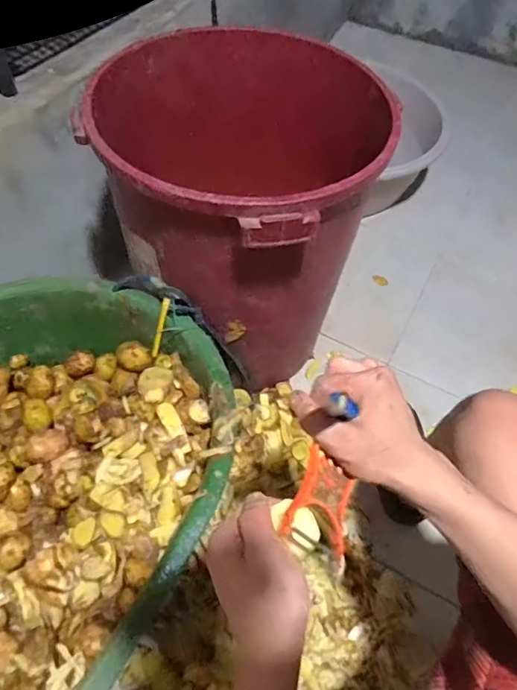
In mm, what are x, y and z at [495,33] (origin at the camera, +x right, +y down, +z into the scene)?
(888, -1170, 1840)

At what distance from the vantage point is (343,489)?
1.252ft

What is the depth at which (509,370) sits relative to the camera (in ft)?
3.728

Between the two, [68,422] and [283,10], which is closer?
[68,422]

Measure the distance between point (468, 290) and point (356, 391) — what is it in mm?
1043

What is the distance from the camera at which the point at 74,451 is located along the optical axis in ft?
2.567

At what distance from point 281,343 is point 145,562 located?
1.472 ft

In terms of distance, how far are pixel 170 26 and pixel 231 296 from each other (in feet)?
2.195

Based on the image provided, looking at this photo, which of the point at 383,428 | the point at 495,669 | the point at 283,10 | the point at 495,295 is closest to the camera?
the point at 383,428

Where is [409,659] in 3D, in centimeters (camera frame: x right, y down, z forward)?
(24.1, 50.3, 78.3)

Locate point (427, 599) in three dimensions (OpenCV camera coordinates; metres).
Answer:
(0.288, 0.435, 0.838)

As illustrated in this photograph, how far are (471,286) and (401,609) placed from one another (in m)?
0.829

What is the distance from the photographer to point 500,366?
3.752 feet

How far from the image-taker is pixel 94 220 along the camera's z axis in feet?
3.412

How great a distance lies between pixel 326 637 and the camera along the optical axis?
2.416 ft

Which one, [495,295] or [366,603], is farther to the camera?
[495,295]

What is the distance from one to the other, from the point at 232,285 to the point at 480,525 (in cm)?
46.2

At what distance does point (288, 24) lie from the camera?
5.166ft

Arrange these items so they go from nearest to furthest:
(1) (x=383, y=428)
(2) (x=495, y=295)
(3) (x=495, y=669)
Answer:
(1) (x=383, y=428) → (3) (x=495, y=669) → (2) (x=495, y=295)

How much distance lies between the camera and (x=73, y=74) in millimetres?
876

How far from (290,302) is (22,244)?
0.511m

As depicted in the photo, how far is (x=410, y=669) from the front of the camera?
77.5cm

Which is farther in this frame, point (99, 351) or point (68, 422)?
point (99, 351)
